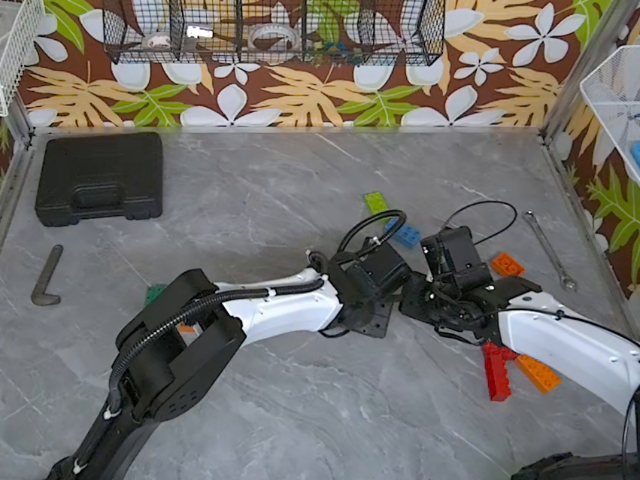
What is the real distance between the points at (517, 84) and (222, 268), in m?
0.740
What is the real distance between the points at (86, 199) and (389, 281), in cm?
60.2
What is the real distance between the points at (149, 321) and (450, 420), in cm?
55.0
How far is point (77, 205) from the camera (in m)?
1.055
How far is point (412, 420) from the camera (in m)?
0.849
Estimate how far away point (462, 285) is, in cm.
70.2
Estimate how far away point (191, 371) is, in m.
0.516
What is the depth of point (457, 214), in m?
0.704
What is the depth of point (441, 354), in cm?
91.5
